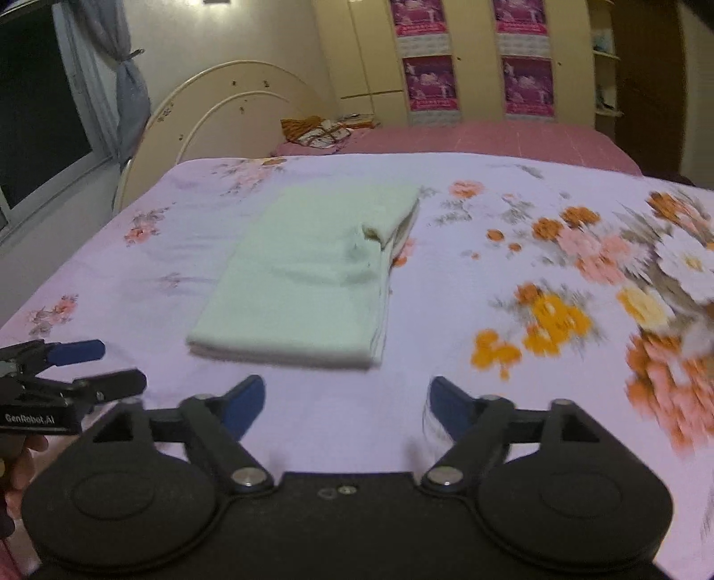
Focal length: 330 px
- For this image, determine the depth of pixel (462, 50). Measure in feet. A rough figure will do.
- 6 feet.
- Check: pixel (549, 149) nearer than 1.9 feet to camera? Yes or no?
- No.
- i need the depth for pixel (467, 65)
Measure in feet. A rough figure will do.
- 6 feet.
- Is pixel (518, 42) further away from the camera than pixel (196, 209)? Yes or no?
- Yes.
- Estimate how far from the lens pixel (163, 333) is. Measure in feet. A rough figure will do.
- 1 foot.
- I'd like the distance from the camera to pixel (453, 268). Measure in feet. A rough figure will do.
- 1 foot.
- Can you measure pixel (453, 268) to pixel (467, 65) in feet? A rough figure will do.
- 8 feet.
